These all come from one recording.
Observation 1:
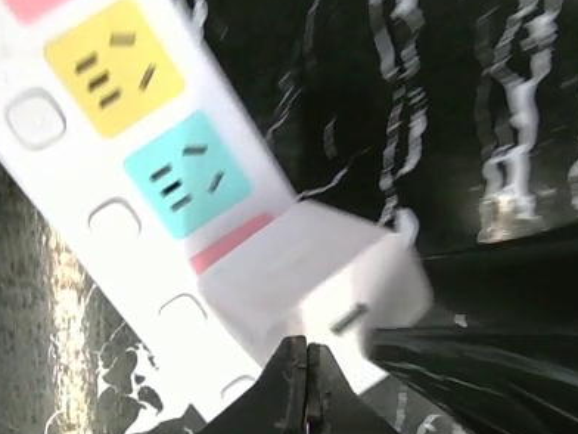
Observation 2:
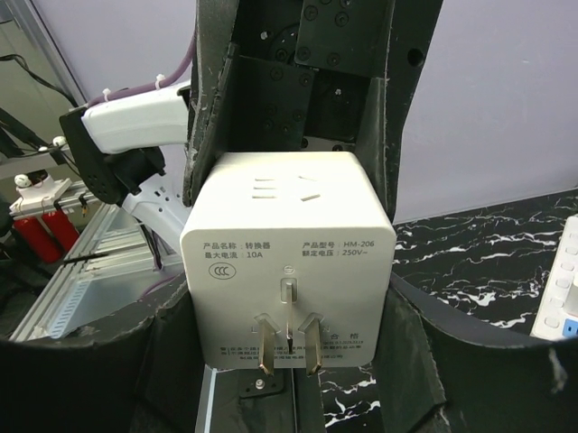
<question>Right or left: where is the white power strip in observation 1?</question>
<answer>Left</answer>
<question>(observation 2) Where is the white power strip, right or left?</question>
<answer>Right</answer>
